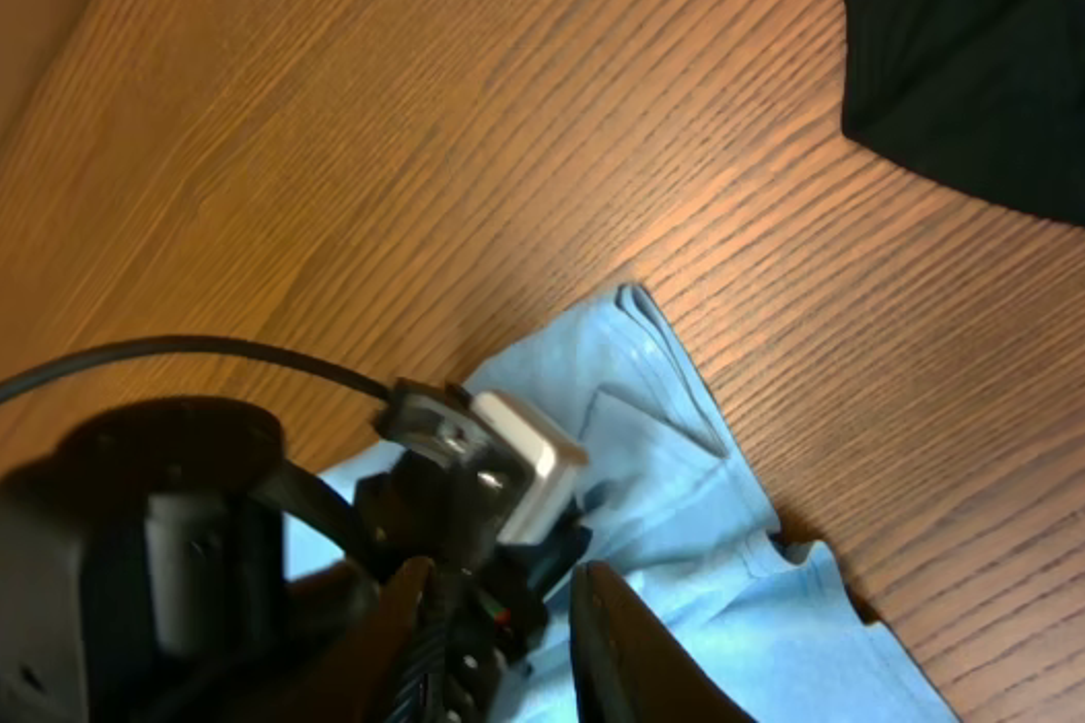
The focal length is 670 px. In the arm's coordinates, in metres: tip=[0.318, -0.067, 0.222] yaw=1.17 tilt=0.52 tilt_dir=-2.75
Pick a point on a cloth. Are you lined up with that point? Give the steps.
Cloth: at (746, 598)
Where the gripper would land: (693, 394)
Offset right in the picture ≈ 0.027 m
Offset up in the picture ≈ -0.091 m
Picture right, in the arm's axes = (cos(yaw), sin(yaw)) = (cos(1.17), sin(1.17)) = (0.390, 0.921)
Picture up, in the arm's axes = (-sin(yaw), cos(yaw)) = (-0.921, 0.390)
Move = offset right * picture right + offset up * picture up = 0.027 * (0.390, 0.921) + (-0.091) * (-0.921, 0.390) = (0.094, -0.011) m
New position = tip + move = (0.318, -0.067) + (0.094, -0.011) = (0.412, -0.078) m
Distance to move = sqrt(0.094^2 + (-0.011)^2) = 0.095 m
Lined up (within 0.02 m)? 0.095 >= 0.02, so no
